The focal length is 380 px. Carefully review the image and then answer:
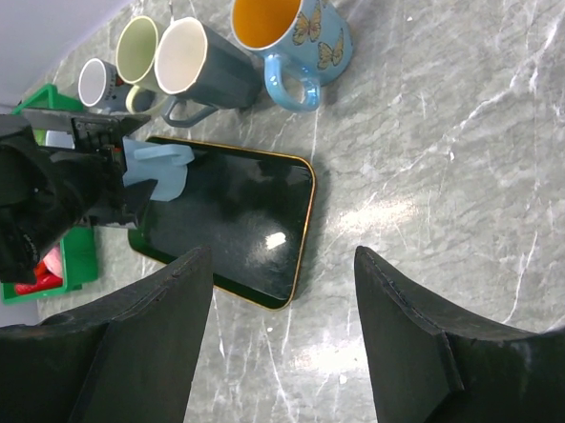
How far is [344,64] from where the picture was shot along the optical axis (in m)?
0.411

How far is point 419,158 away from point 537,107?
109 mm

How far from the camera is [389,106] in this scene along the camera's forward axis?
39.2 centimetres

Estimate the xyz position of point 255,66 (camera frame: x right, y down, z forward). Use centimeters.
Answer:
(-3.6, -19.1, 49.1)

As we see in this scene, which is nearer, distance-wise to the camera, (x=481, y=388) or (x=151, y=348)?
(x=481, y=388)

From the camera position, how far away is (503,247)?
32.9 centimetres

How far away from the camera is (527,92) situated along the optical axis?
0.322 m

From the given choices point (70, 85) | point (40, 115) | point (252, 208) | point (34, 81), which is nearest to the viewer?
point (40, 115)

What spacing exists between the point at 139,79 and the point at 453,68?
375 millimetres

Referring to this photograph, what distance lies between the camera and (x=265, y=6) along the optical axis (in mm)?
375

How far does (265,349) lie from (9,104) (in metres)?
0.848

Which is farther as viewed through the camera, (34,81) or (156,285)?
(34,81)

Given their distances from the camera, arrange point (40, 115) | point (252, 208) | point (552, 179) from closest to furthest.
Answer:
point (552, 179)
point (40, 115)
point (252, 208)

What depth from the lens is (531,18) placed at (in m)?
0.322

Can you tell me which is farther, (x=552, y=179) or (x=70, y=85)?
(x=70, y=85)

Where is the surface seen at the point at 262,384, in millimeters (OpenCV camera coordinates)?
(-24, 217, 472)

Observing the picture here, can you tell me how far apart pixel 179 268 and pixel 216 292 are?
16.53 inches

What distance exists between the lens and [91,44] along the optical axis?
2.341ft

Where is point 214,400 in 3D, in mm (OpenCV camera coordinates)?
(-93, 260, 517)

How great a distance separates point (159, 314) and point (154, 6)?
0.660 meters

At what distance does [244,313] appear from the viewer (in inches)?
19.31

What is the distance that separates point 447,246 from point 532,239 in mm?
71

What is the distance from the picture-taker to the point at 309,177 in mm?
439
